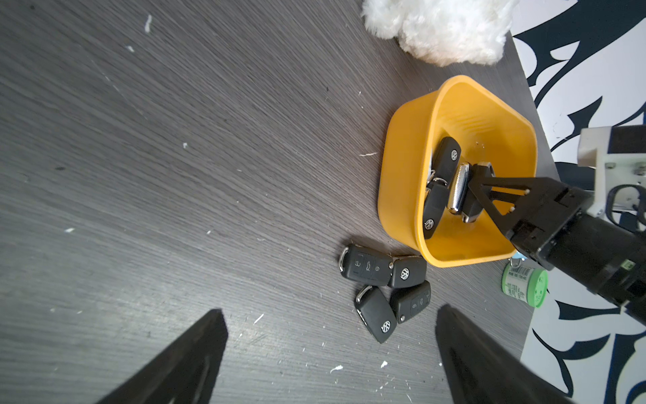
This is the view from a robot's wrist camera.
Which way should a virtual pan shift the view, right or left, so that the black car key located at column 459, row 189 drifts toward the edge?
Left.
Measuring x from the photo's centre, increasing to the left, is the black car key located at column 459, row 189's horizontal error negative or positive?
Negative.
